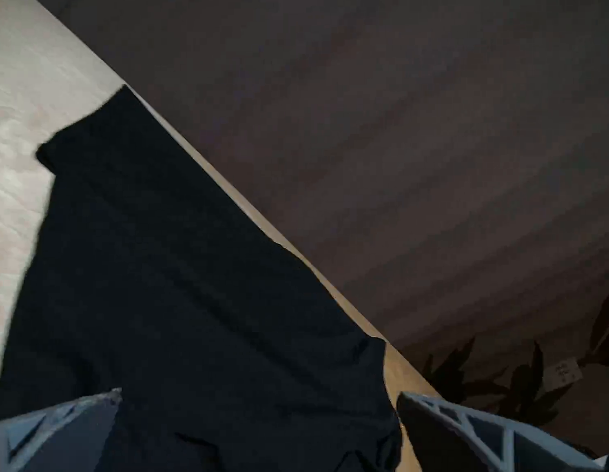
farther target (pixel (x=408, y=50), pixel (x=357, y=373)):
pixel (x=408, y=50)
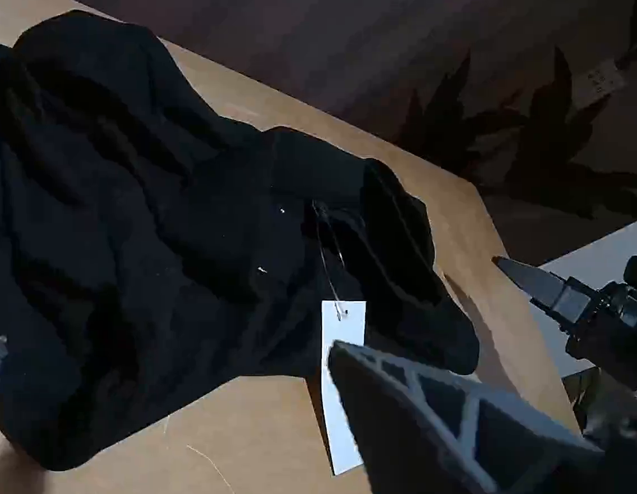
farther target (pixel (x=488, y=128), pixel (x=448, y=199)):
pixel (x=488, y=128)
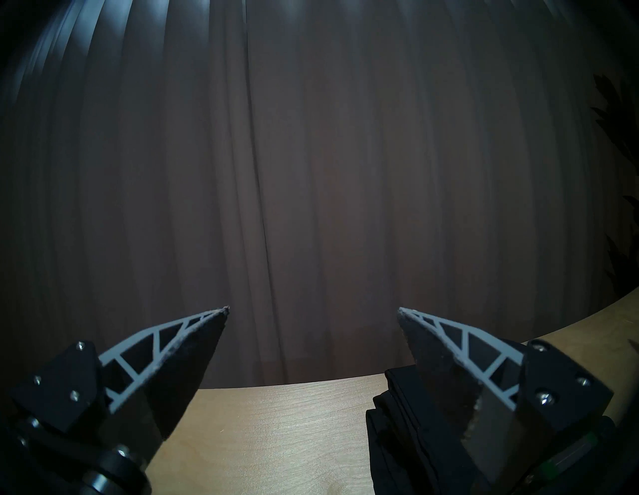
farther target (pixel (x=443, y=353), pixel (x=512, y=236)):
pixel (x=512, y=236)
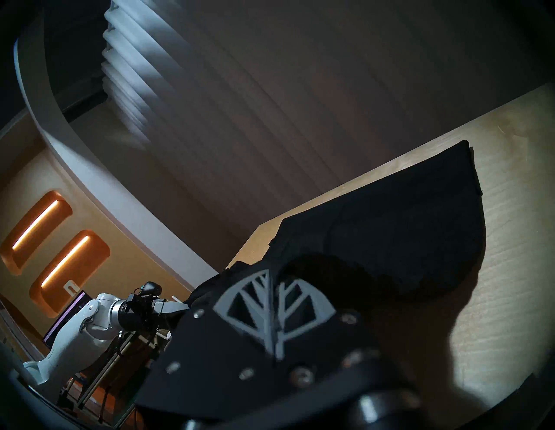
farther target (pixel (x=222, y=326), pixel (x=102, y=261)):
pixel (x=102, y=261)
